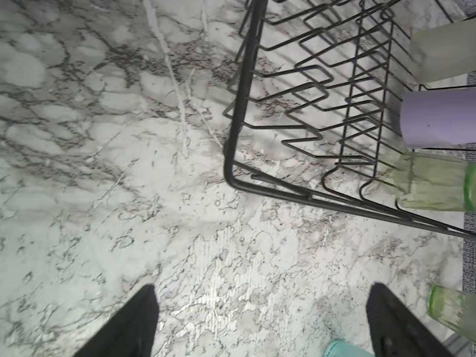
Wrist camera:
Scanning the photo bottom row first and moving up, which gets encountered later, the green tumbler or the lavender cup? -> the lavender cup
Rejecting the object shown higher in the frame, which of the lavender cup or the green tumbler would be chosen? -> the green tumbler
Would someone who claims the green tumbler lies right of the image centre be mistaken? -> no
